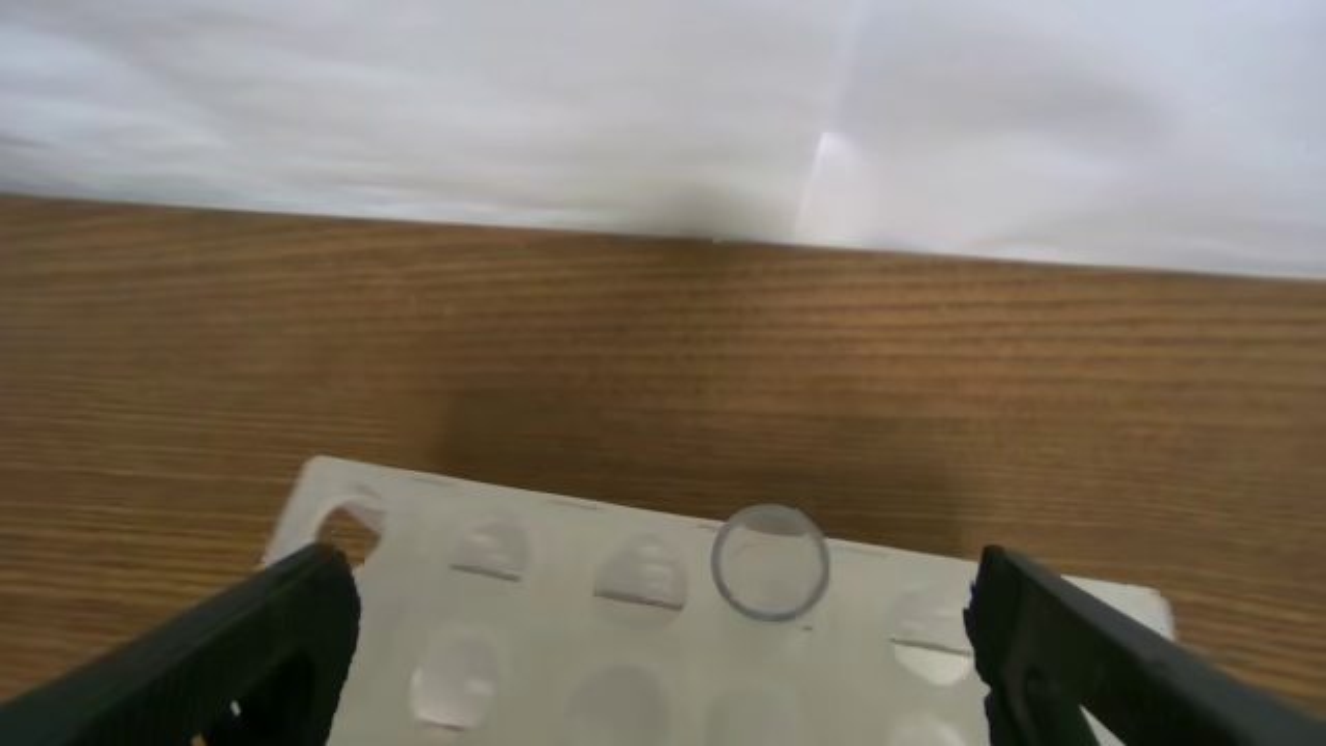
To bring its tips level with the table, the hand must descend 0.131 m.
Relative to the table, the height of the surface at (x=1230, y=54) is 0.101 m.
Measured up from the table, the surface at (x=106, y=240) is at 0.000 m.
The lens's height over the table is 0.230 m.
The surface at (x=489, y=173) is 0.032 m above the table.
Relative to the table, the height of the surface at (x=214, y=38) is 0.087 m.
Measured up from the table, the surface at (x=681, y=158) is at 0.047 m.
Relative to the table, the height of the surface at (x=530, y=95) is 0.071 m.
